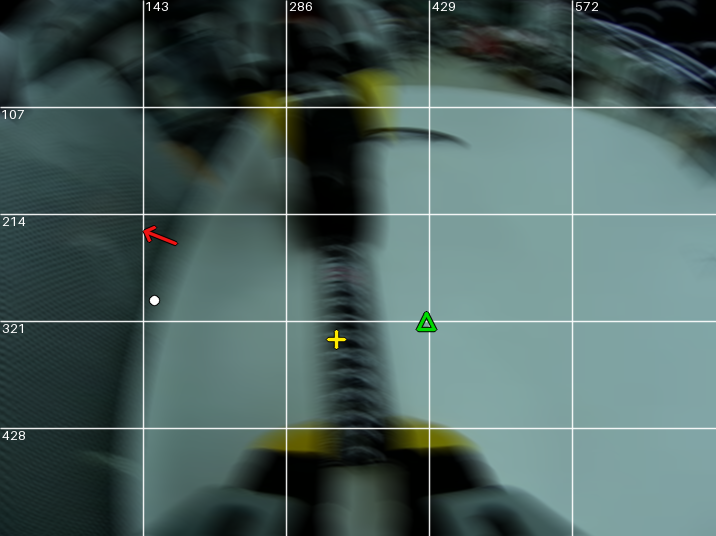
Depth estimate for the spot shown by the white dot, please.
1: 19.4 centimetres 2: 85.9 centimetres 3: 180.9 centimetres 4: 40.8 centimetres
1
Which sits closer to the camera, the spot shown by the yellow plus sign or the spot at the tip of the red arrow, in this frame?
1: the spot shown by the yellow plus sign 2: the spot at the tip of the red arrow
1
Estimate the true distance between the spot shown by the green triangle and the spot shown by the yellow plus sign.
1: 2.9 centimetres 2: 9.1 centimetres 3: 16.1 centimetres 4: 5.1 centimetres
4
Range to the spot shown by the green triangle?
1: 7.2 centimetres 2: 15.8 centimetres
2
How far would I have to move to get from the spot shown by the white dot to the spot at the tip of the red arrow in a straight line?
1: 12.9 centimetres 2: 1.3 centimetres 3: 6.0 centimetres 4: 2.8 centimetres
3
